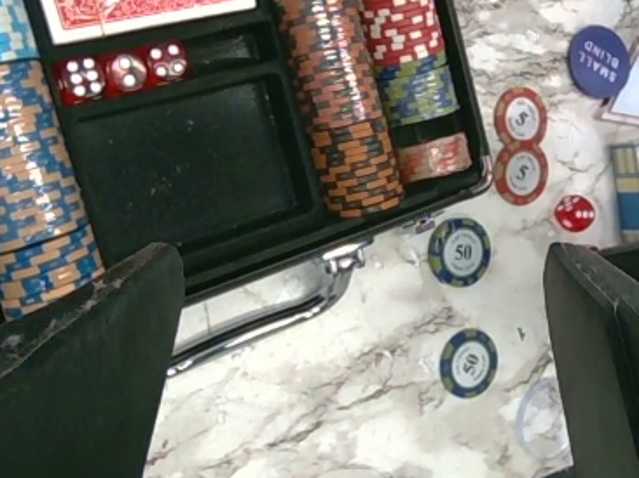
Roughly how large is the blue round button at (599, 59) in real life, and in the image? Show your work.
True size ≈ 4.6 cm
Edge pixels: (599, 27), (599, 96)
Apparent size = 96 − 27 = 69 px
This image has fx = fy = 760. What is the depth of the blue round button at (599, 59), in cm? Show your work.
Distance = focal length × true size ÷ apparent size = 760 × 4.6 ÷ 69 = 50.7 cm
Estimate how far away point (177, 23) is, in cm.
33.5
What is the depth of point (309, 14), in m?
0.34
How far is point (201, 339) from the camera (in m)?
0.36
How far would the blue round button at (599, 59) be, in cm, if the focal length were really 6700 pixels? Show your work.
Distance = focal length × true size ÷ apparent size = 6700 × 4.6 ÷ 69 = 446.7 cm
